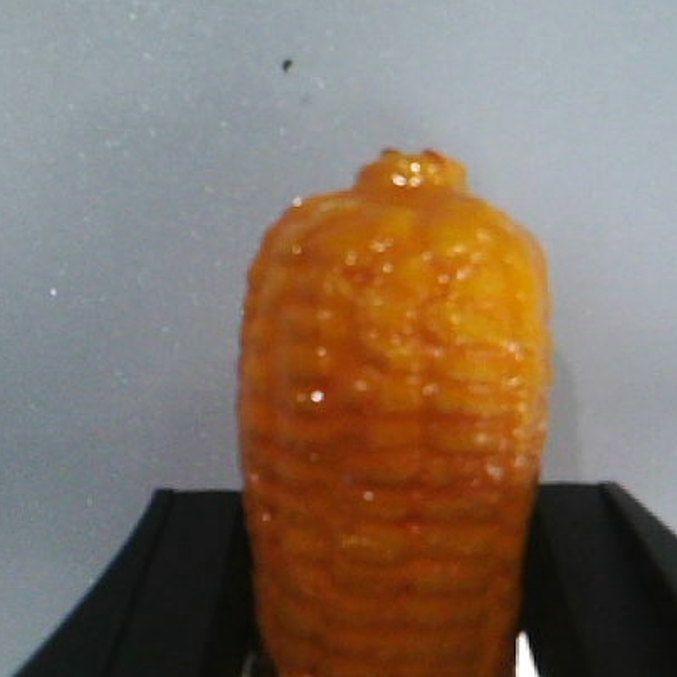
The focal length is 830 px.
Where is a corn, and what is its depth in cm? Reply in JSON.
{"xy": [397, 370], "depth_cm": 9.6}
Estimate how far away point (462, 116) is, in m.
0.147
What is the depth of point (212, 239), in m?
0.149
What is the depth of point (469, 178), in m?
0.148
